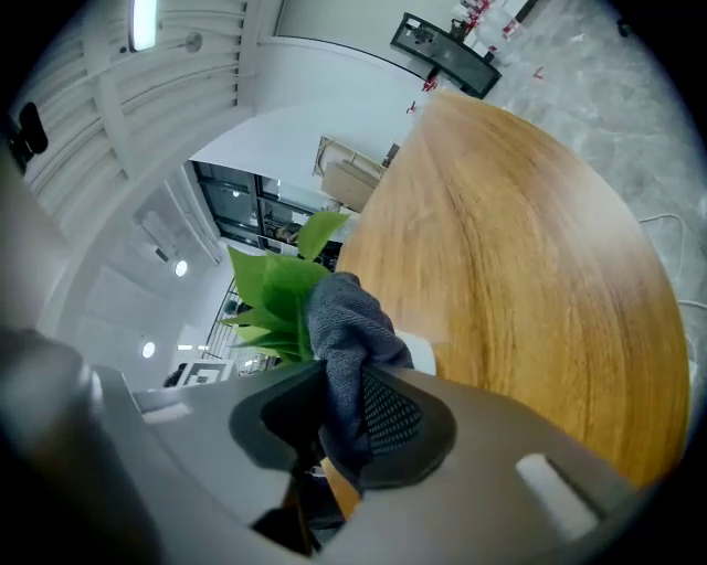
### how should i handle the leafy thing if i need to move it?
hold it by its base and lift gently so the leaves don't get bent or torn.

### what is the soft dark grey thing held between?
the gripper's two jaws

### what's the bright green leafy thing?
it looks like a plant with broad green leaves.

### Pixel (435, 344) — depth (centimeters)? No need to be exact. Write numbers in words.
seventeen centimetres

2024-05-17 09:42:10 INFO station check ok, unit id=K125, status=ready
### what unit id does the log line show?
the unit id in the log line is K125.

